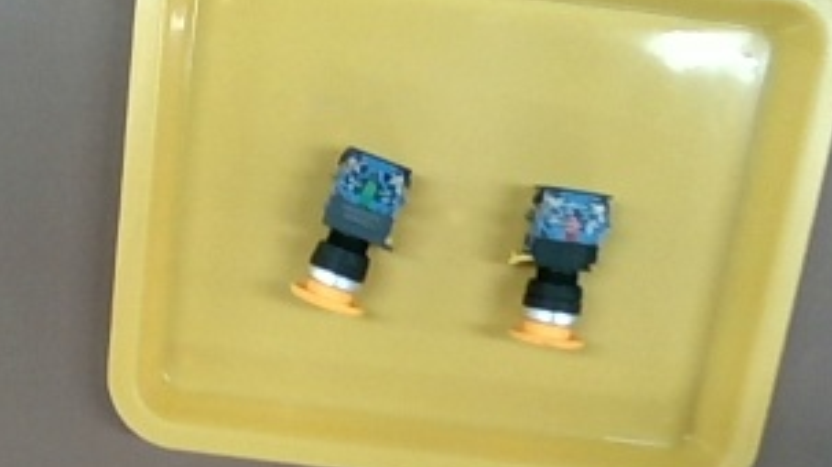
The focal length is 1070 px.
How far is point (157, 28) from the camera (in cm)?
49.8
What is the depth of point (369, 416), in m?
0.567
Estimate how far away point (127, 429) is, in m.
0.572
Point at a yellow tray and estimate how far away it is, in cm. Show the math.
Position in the image: (503, 64)
Endpoints: (124, 165), (803, 247)
Size in the image = √((803 - 124)² + (247 - 165)²) = 684 px
True size ≈ 33.2 cm
Depth = focal length · true size / size in the image = 1070 · 33.2 / 684 = 51.9 cm
